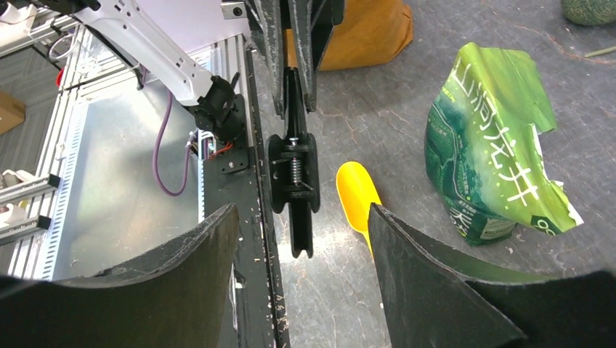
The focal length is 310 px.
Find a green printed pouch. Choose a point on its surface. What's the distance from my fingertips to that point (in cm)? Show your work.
Where the fingertips would meet: at (302, 211), depth ≈ 14.9 cm
Green printed pouch: at (494, 152), depth ≈ 35.3 cm
Ahead = object depth − fingertip depth = 35.3 − 14.9 = 20.4 cm
Right of the fingertips ≈ 21.5 cm
Down from the fingertips ≈ -4.3 cm
Straight-line distance = √(ahead² + right² + down²) = √(20.4² + 21.5² + (-4.3)²) = 29.9 cm
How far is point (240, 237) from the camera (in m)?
0.573
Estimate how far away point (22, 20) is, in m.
1.071
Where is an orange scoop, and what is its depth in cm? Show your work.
Position in the image: (356, 191)
Edge pixels: (344, 214), (380, 201)
Apparent size = √((380 − 344)² + (214 − 201)²) = 38 px
Physical size ≈ 6.1 cm
Distance from the camera = focal length × physical size / apparent size = 310 × 6.1 / 38 = 49.8 cm
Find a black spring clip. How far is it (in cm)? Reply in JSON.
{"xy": [292, 182], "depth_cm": 14.9}
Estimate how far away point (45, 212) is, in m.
0.730
